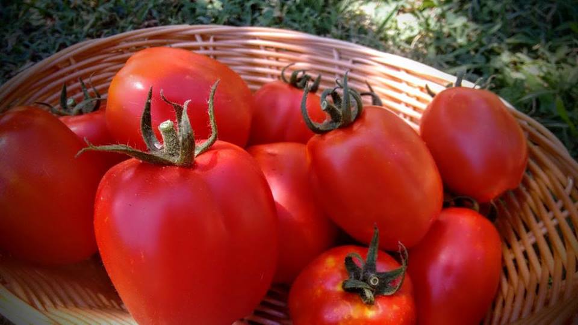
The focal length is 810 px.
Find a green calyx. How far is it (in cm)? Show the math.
Pixel: (171, 138)
Opposite edges: (76, 154), (216, 123)
Span in pixels = sqrt((216 - 76)**2 + (154 - 123)**2) = 143 px
True span ~ 4.9 cm
Distance from the camera = focal length * true span / span in pixels = 810 * 4.9 / 143 = 27.8 cm
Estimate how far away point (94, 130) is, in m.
0.351
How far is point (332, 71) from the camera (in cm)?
42.2
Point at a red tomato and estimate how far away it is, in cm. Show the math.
Pixel: (178, 89)
Opposite edges: (108, 89), (251, 100)
Span in pixels = sqrt((251 - 108)**2 + (100 - 89)**2) = 143 px
True span ~ 5.9 cm
Distance from the camera = focal length * true span / span in pixels = 810 * 5.9 / 143 = 33.4 cm
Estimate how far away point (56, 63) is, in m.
0.414
